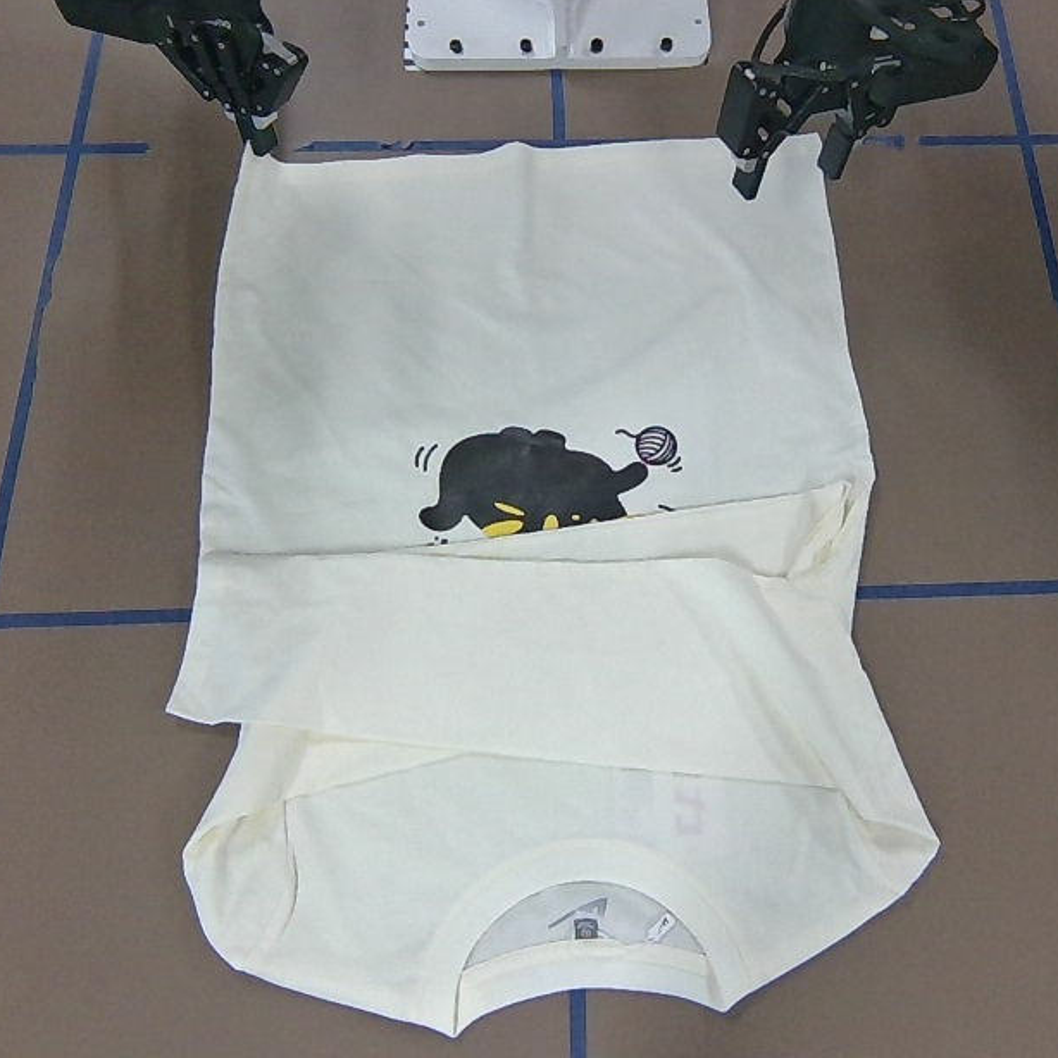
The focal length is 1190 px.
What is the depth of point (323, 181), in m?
0.967
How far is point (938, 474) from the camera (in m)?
0.888
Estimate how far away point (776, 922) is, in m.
0.748
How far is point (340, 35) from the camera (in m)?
1.030
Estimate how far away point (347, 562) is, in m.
0.820
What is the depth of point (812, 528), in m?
0.853
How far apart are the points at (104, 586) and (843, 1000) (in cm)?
55.8
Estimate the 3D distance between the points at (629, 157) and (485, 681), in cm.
45.1
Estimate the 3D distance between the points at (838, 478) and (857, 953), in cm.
32.1
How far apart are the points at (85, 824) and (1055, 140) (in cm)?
90.9
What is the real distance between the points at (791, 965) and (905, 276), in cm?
52.5
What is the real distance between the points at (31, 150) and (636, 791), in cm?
70.5
